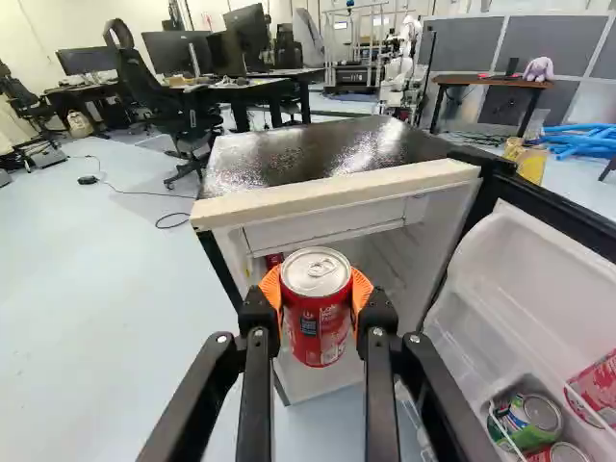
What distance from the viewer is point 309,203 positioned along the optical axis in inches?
12.57

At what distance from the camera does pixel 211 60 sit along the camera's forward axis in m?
2.24

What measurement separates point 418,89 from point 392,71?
46.6 centimetres

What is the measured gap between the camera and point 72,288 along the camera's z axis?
128.1 cm

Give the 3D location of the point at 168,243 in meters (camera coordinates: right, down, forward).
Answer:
(-1.010, 0.014, 1.541)

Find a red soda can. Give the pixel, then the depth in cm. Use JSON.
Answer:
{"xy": [317, 328], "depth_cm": 16.1}

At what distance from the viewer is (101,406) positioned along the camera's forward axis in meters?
0.82

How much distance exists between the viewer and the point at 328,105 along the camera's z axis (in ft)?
15.43

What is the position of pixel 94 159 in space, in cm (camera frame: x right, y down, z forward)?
(-307.8, -114.0, 307.2)

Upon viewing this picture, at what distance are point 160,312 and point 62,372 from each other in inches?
16.33

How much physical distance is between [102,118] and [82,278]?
4.72 metres

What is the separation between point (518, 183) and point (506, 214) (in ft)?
0.14

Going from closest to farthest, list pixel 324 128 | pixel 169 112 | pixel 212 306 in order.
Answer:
pixel 324 128 < pixel 212 306 < pixel 169 112

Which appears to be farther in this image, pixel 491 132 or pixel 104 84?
pixel 104 84

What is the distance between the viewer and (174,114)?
1.78 meters

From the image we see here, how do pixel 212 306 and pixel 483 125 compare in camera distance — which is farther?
pixel 483 125

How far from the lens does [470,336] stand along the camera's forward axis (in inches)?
15.82

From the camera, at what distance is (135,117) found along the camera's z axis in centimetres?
447.8
